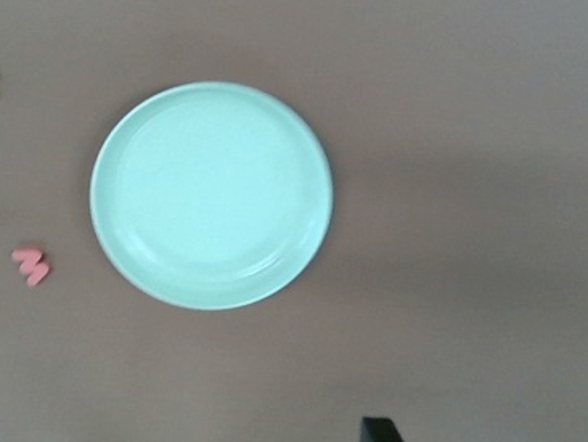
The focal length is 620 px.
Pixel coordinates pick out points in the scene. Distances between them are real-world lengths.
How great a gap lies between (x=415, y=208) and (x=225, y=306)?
0.612 ft

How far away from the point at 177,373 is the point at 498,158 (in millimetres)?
352

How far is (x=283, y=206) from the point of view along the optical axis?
540 mm

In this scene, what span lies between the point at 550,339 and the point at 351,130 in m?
0.282

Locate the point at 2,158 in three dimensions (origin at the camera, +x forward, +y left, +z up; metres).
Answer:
(0.507, 0.249, 0.053)

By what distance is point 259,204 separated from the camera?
538 mm

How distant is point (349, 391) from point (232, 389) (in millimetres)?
114

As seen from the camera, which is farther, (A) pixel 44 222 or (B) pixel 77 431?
(B) pixel 77 431

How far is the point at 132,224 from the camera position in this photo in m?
0.532

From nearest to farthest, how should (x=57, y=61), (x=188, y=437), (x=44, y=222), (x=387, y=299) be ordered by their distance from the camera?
(x=57, y=61) < (x=44, y=222) < (x=387, y=299) < (x=188, y=437)

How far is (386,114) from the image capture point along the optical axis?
524 millimetres

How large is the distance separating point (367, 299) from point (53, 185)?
0.983 ft

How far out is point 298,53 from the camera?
50.0 cm

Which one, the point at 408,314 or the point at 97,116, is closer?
the point at 97,116

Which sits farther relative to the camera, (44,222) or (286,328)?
(286,328)

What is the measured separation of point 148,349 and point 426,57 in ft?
1.183

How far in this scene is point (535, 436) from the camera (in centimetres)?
65.5

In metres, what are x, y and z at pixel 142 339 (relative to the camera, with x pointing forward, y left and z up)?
(0.581, 0.144, -0.113)

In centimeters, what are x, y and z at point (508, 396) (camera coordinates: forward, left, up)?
(63.5, -20.7, -17.1)

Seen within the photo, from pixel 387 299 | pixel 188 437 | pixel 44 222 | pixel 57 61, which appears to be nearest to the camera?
pixel 57 61

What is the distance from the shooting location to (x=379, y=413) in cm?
63.1

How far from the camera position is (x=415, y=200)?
21.81 inches

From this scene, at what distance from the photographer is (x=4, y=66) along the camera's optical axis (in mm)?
480
